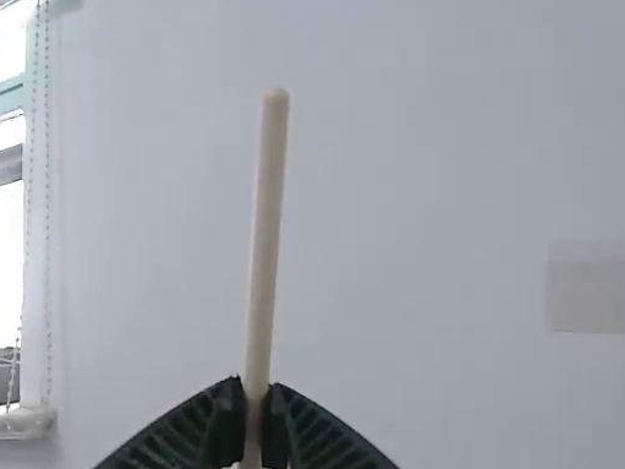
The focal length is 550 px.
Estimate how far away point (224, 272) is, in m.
0.549
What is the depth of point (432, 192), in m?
0.459
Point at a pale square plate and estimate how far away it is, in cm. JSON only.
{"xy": [591, 287], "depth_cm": 40.2}
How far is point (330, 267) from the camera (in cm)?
49.8
